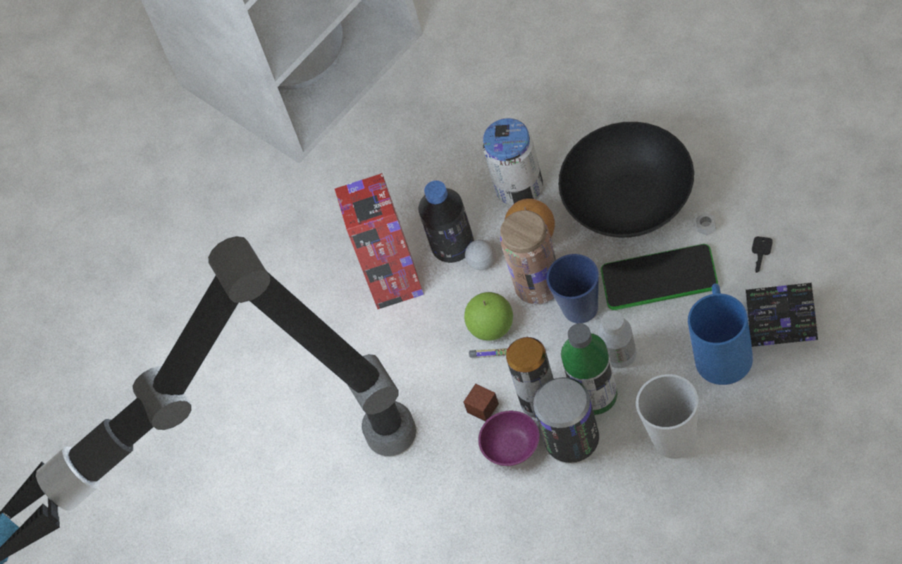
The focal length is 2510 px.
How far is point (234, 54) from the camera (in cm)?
349.5
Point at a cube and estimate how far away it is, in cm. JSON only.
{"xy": [480, 402], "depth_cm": 337.1}
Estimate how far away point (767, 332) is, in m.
3.358
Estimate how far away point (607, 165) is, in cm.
355.5
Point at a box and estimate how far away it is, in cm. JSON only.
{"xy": [378, 241], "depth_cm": 337.4}
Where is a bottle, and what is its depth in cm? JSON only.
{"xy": [445, 222], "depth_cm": 344.5}
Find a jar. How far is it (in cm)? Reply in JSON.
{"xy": [528, 255], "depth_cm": 336.0}
